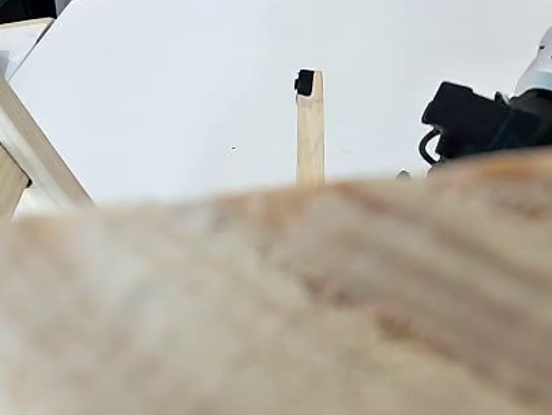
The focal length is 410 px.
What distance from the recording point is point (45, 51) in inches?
25.12

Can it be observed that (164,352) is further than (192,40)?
No

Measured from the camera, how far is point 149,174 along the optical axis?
1.388 ft

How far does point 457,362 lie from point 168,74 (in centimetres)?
50.8

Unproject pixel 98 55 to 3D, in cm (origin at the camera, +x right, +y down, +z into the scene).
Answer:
(-22.9, -19.2, 60.2)

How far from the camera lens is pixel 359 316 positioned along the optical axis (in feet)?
0.420

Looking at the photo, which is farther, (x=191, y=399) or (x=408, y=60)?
(x=408, y=60)

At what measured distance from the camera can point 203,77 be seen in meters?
0.525

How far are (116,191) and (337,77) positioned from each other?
0.856 ft

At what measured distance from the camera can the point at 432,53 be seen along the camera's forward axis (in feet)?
1.574

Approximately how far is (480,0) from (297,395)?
0.577 m

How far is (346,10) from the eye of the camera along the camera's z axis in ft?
1.879

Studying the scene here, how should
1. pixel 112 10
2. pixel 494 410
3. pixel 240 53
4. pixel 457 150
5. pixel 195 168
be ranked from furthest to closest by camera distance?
pixel 112 10
pixel 240 53
pixel 195 168
pixel 457 150
pixel 494 410

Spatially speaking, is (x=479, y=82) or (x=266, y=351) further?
(x=479, y=82)

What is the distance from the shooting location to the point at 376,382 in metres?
0.104

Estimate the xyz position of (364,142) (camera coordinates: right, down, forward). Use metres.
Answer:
(0.084, -0.059, 0.403)

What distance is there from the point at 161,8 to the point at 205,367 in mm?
649

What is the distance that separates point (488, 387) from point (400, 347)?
2.6 cm

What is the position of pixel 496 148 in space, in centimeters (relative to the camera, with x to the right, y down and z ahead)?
(11.6, -3.1, 22.0)

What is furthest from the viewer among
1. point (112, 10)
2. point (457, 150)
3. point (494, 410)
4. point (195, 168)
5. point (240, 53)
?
point (112, 10)

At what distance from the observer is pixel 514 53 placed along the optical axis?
1.496 feet

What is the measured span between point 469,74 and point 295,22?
235 mm

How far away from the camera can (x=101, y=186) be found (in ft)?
1.385
